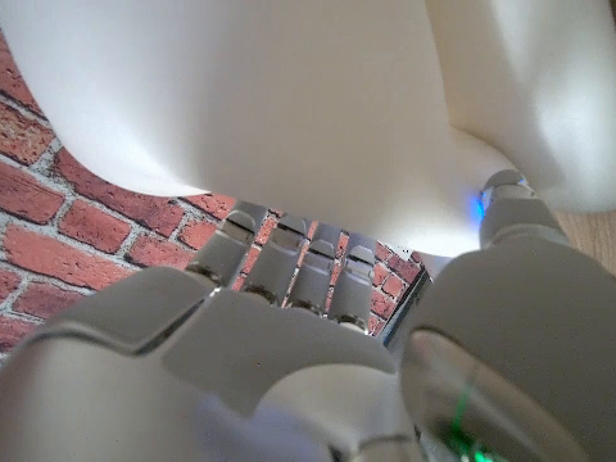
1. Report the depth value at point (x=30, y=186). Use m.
Approximately 0.441 m
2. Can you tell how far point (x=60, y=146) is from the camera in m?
Approximately 0.444 m
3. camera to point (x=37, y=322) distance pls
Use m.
Approximately 0.495 m
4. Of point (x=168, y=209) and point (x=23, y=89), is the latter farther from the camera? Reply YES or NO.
NO
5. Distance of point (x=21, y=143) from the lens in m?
Approximately 0.425 m
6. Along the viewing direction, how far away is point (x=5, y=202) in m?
Approximately 0.435 m
